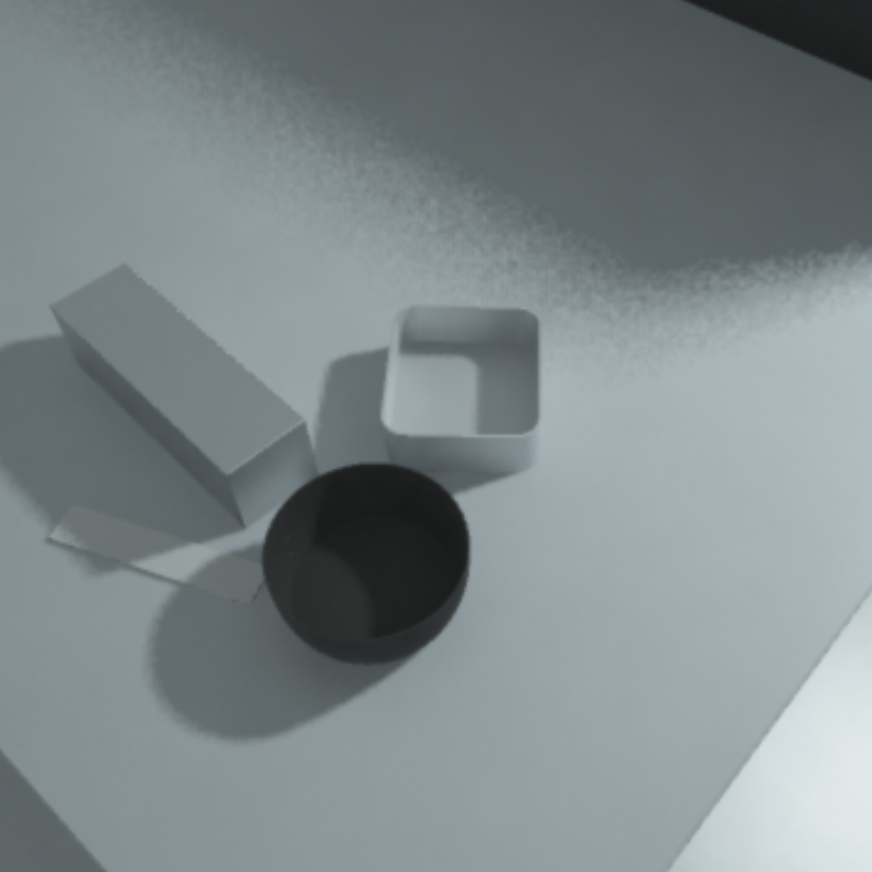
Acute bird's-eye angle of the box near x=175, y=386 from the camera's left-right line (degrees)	47
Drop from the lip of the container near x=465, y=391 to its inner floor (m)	0.04
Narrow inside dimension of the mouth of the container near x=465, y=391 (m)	0.12
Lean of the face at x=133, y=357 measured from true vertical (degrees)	90
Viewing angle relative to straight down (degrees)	38
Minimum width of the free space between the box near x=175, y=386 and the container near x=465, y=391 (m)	0.05
